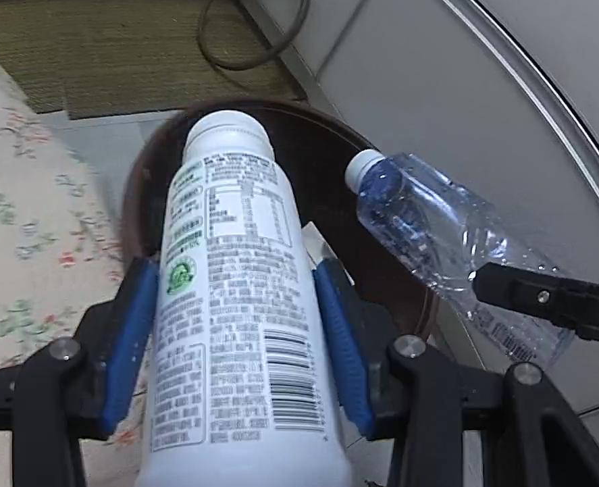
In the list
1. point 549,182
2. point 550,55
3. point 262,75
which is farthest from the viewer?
point 262,75

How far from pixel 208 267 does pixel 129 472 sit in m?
0.177

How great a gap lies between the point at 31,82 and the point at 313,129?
1.667 ft

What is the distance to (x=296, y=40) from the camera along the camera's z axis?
745mm

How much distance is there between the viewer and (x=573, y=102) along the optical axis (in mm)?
395

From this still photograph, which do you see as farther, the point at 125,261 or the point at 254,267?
the point at 125,261

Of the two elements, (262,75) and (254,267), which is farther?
(262,75)

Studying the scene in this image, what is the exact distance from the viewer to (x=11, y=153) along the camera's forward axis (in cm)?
24.1

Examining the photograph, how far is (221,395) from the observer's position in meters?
0.080

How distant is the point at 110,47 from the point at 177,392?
76.9cm

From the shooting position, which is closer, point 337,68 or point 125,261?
point 125,261

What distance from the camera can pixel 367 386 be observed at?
0.078 m

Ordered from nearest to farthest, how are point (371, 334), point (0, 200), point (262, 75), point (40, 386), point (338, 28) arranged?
point (40, 386) < point (371, 334) < point (0, 200) < point (338, 28) < point (262, 75)

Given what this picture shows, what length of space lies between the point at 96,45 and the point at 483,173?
69.7cm

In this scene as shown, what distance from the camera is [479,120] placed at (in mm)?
506

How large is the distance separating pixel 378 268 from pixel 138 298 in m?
0.330

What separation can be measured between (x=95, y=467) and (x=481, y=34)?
59.4cm

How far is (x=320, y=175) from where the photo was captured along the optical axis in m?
0.416

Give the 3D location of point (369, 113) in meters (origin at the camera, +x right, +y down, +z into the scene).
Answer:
(0.120, -0.211, 0.659)

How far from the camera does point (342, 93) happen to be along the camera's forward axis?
69.7 cm

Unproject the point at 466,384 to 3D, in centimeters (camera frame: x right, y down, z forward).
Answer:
(3.6, 3.1, 7.9)

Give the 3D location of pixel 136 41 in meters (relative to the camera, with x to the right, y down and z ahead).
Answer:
(-0.314, -0.389, 0.694)

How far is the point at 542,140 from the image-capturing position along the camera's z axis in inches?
17.38
